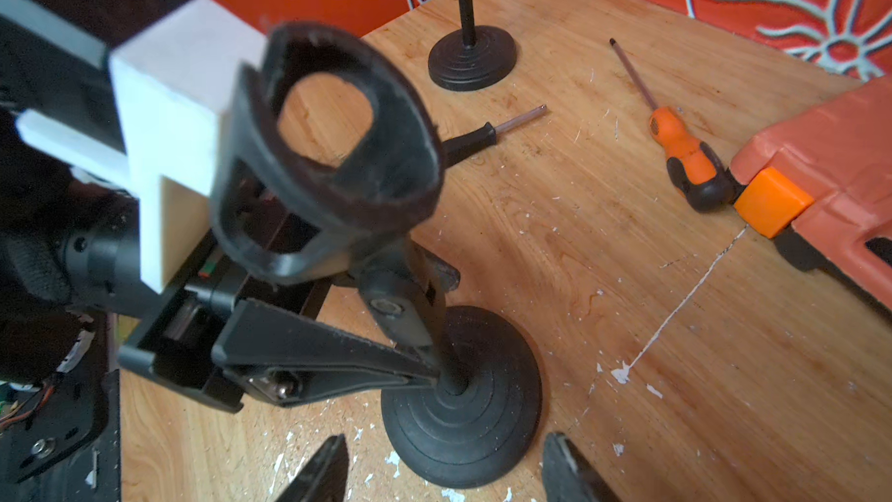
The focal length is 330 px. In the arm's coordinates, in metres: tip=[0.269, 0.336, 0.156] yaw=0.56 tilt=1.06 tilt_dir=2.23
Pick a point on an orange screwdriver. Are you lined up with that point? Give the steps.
Orange screwdriver: pixel (697, 172)
Spot straight below the gripper: (482, 477)
Offset right in the image ≈ 0.180 m
Offset up in the image ≈ 0.191 m
Image right, in the arm's axes = (cos(yaw), sin(yaw)) = (cos(0.56), sin(0.56)) = (0.847, 0.531)
Image up, in the arm's axes = (-sin(yaw), cos(yaw)) = (-0.531, 0.847)
Move = offset right * image right + offset up * image up = 0.180 * (0.847, 0.531) + 0.191 * (-0.531, 0.847) = (0.051, 0.257) m
New position = tip + move = (0.269, 0.336) + (0.051, 0.257) = (0.320, 0.593) m
Distance to move = sqrt(0.051^2 + 0.257^2) = 0.262 m
Lined up (within 0.02 m)? 0.262 >= 0.02, so no
